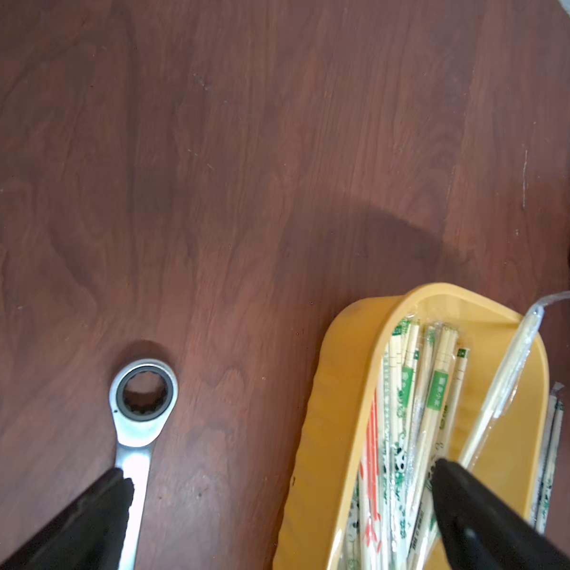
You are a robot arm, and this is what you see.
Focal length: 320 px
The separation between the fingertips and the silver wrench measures 9.4 cm.
